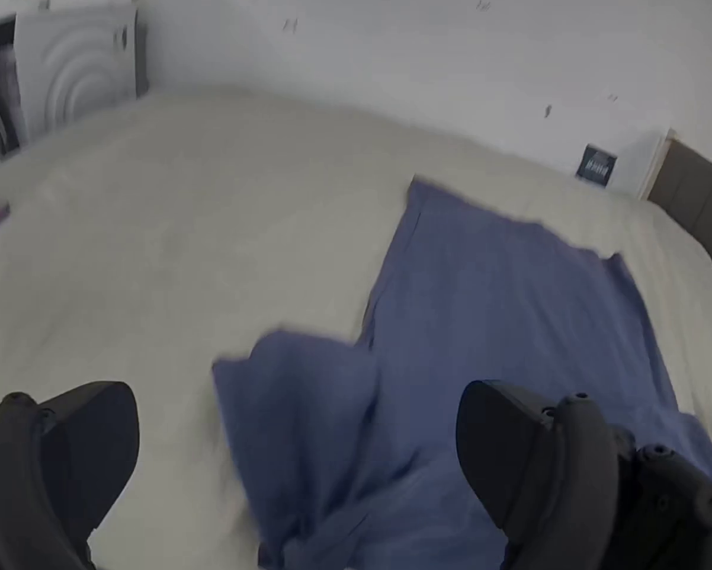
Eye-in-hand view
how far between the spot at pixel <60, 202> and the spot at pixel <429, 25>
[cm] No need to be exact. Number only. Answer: 115
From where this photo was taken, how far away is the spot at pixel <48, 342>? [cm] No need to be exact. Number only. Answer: 24
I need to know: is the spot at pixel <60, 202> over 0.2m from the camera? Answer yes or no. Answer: yes
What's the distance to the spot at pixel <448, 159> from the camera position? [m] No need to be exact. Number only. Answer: 0.80
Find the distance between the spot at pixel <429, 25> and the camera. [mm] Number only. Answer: 879
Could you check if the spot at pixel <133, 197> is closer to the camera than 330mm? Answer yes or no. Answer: no
